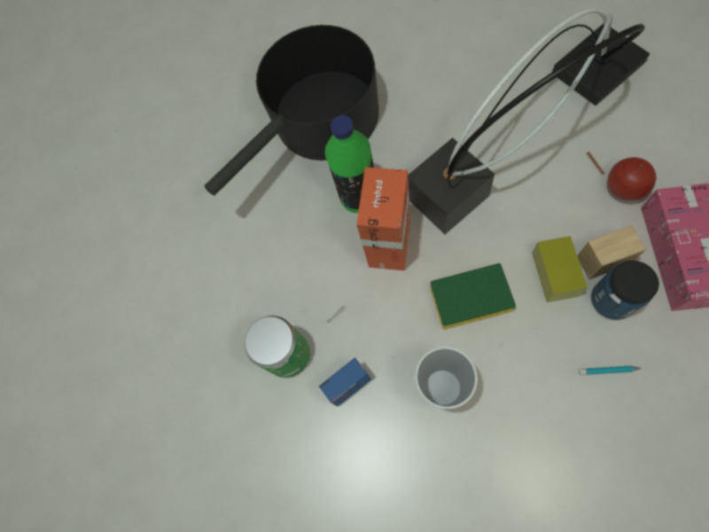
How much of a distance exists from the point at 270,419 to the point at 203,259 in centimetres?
29.8

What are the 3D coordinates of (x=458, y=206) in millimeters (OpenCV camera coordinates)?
(158, -91, 804)

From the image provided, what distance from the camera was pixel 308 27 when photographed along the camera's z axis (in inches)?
35.63

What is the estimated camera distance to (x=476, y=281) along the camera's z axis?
80.6 cm

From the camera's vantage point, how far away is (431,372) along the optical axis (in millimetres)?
781

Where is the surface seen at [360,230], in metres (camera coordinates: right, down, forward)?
(0.008, -0.049, 0.721)

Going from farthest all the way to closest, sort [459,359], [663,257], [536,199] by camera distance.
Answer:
[536,199], [663,257], [459,359]

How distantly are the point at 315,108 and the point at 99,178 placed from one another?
0.424 m

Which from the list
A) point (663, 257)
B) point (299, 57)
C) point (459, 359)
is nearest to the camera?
point (459, 359)

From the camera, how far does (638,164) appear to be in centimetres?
80.3

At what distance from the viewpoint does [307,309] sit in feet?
2.807

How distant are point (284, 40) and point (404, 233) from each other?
1.356 feet

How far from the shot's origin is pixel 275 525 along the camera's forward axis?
2.470 feet

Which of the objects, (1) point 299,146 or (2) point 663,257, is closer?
(2) point 663,257

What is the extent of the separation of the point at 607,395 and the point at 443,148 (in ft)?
1.441

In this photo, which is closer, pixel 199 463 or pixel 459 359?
pixel 459 359

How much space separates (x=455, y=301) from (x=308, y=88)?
1.633ft

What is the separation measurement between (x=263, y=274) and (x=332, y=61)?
0.418 meters

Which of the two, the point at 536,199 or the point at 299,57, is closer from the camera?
the point at 536,199

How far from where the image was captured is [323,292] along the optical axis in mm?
862

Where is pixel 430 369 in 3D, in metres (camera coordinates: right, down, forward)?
(0.109, 0.149, 0.761)

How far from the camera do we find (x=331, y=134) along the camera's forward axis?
869mm

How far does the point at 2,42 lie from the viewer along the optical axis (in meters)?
1.143
